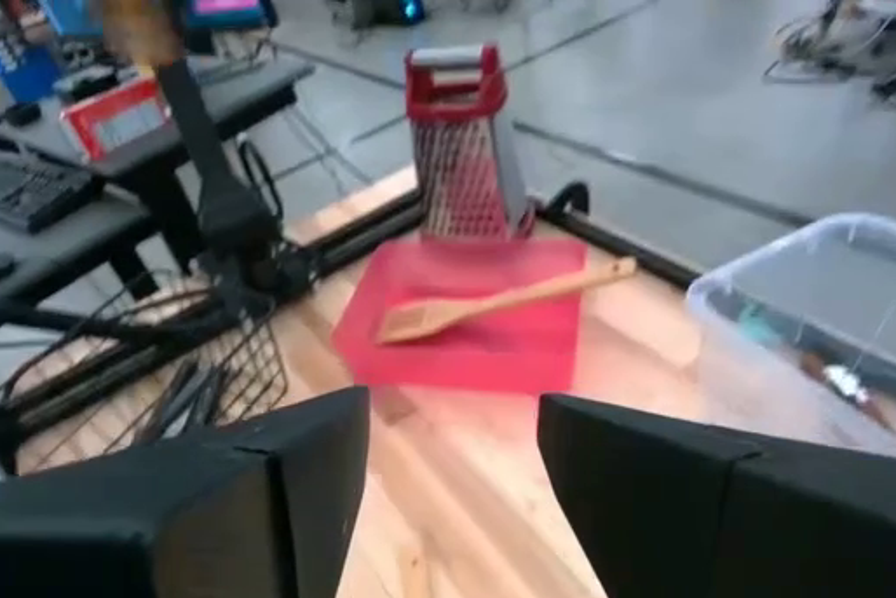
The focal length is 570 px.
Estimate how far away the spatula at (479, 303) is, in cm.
64.5
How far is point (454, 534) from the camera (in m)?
0.483
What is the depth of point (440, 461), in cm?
54.2
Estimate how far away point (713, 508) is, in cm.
6.3
